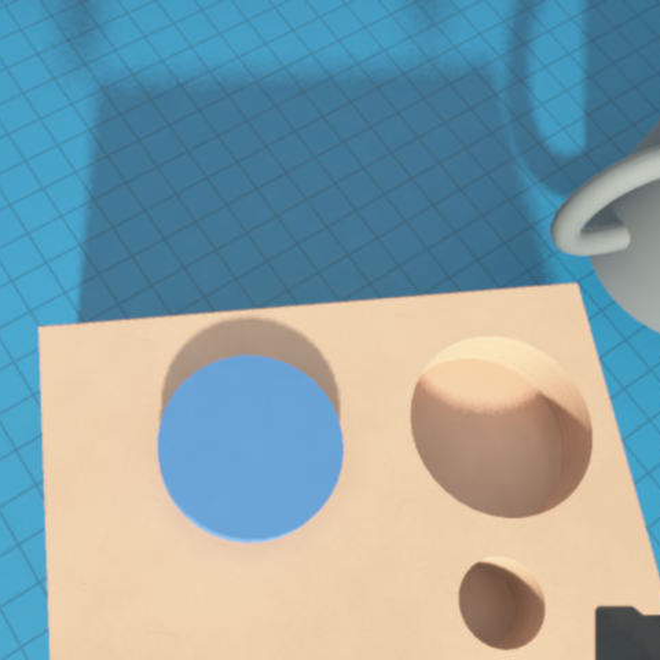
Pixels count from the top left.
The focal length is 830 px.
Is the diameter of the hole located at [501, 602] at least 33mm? No
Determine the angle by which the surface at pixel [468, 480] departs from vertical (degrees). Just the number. 90
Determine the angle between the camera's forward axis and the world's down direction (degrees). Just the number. 23
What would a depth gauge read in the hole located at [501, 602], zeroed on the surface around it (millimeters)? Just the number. 20
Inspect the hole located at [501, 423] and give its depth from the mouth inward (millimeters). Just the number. 19
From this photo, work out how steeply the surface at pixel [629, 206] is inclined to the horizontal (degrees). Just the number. 90
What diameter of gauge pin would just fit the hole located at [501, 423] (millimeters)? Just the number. 51
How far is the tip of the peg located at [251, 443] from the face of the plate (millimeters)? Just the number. 7
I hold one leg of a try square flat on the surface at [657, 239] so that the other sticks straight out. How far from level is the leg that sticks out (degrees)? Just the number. 0
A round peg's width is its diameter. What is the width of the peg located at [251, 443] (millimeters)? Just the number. 47
